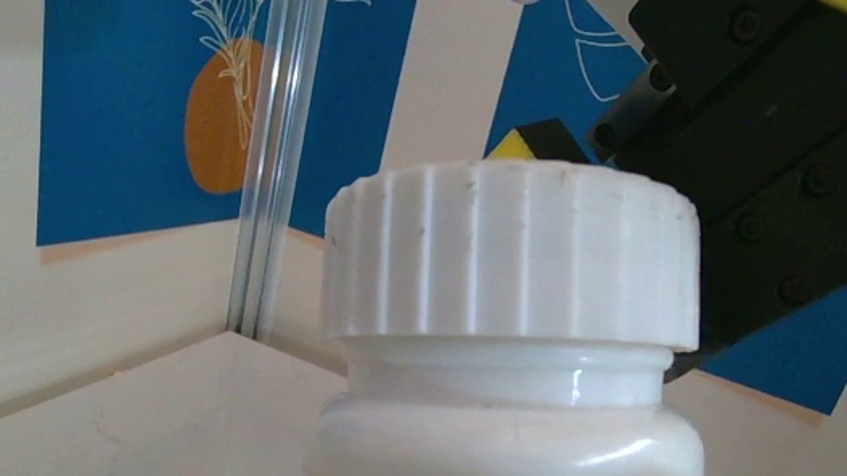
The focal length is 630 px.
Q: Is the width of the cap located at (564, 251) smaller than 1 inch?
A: yes
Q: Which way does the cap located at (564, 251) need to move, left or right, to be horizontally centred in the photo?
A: left
